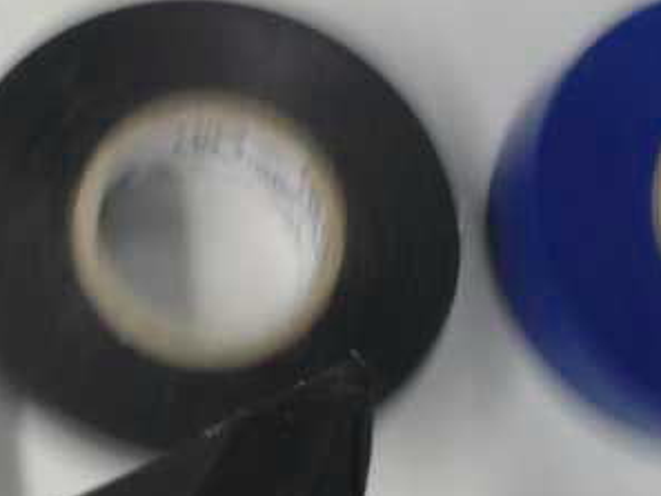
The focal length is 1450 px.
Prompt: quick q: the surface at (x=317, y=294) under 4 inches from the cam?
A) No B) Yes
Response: A

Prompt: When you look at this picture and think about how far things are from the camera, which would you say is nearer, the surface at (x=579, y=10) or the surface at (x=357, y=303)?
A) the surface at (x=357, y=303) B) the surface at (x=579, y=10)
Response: A

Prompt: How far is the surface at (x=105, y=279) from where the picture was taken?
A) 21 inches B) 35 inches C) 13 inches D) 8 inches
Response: D

